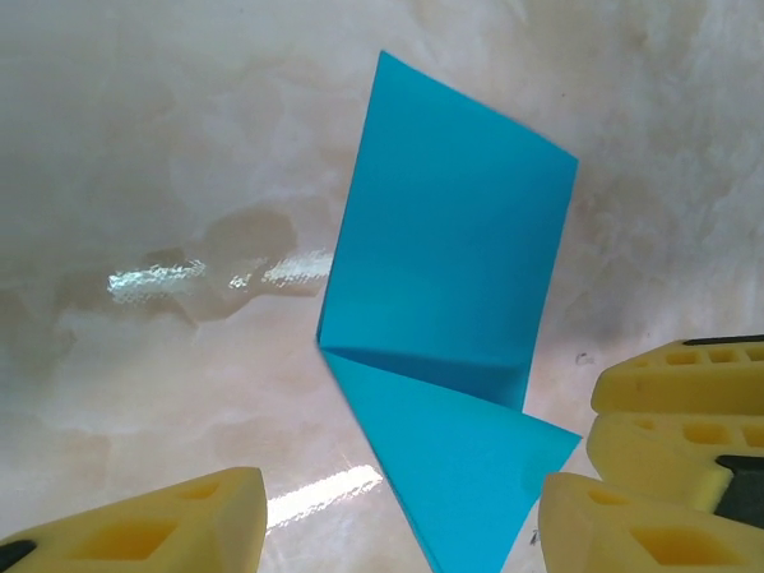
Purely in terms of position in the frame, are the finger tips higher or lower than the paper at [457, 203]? lower
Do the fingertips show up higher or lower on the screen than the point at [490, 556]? higher
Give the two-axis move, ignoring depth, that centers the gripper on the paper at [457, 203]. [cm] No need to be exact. right 2 and up 3
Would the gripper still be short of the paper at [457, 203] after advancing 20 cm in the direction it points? no
